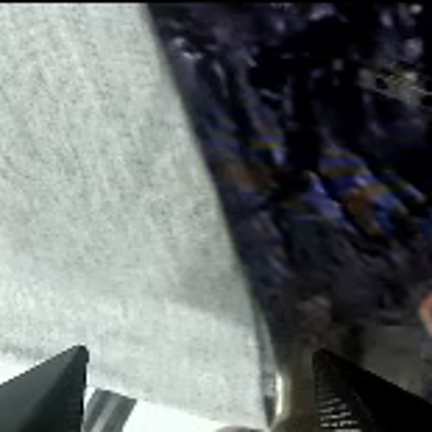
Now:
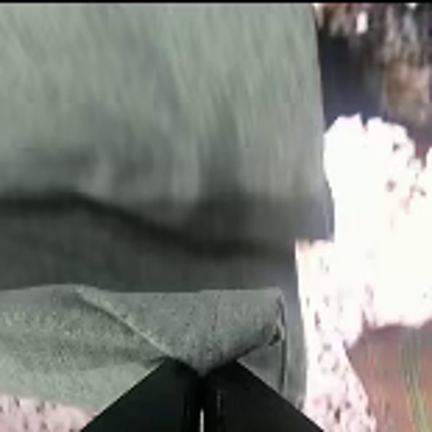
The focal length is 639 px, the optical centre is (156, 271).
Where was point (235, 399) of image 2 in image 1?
on the gripper
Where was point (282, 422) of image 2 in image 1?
on the gripper
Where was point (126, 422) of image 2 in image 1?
on the gripper
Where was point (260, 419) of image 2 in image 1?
on the gripper
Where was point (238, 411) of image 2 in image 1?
on the gripper
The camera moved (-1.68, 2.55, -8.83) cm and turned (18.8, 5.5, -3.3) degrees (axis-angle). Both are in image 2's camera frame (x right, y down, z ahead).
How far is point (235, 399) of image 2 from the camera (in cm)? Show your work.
Match in image 1: it moves with the camera, so can't triangulate
Depth ≈ 13.0 cm
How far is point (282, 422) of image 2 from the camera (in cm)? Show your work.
Match in image 1: it moves with the camera, so can't triangulate
Depth ≈ 11.9 cm
